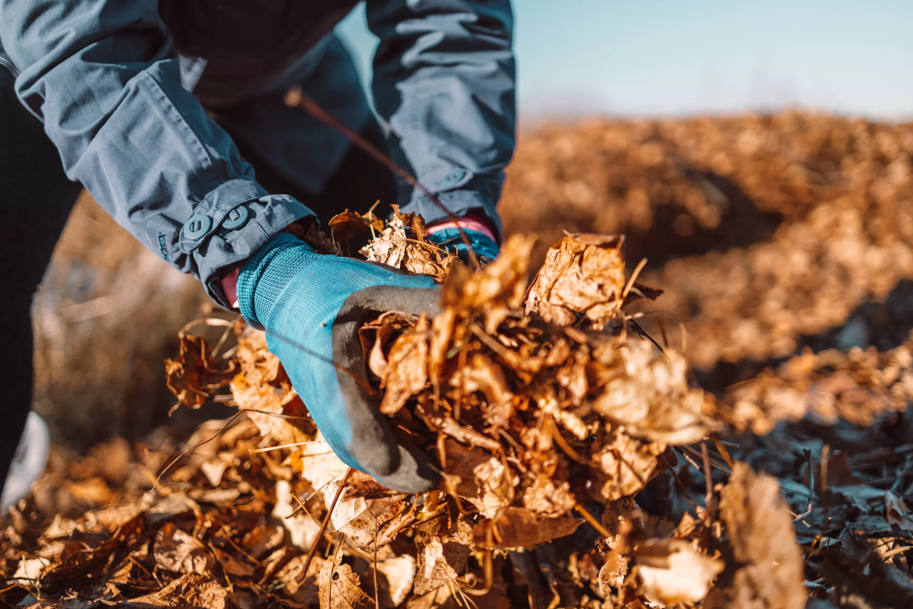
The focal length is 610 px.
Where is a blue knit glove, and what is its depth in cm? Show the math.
Pixel: (332, 335)
Edge pixels: (283, 233), (403, 490)
Apparent span = √((403 − 283)² + (490 − 233)²) = 284 px
True span ≈ 19.3 cm
Depth = focal length × true span ÷ apparent span = 610 × 19.3 ÷ 284 = 41.5 cm
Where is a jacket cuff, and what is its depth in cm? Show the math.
Pixel: (235, 229)
Edge pixels: (194, 262), (286, 194)
Apparent span = √((286 − 194)² + (262 − 194)²) = 114 px
True span ≈ 8.8 cm
Depth = focal length × true span ÷ apparent span = 610 × 8.8 ÷ 114 = 47.1 cm
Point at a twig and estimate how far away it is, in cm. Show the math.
Pixel: (378, 157)
Edge pixels: (292, 87), (480, 265)
Apparent span = √((480 − 292)² + (265 − 87)²) = 259 px
True span ≈ 16.9 cm
Depth = focal length × true span ÷ apparent span = 610 × 16.9 ÷ 259 = 39.8 cm
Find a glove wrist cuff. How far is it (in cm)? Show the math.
Pixel: (262, 277)
Edge pixels: (244, 318), (285, 233)
Apparent span = √((285 − 244)² + (318 − 233)²) = 94 px
True span ≈ 7.4 cm
Depth = focal length × true span ÷ apparent span = 610 × 7.4 ÷ 94 = 48.0 cm
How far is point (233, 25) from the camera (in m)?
0.66
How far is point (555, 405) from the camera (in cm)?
38.4
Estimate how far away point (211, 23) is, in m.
0.66
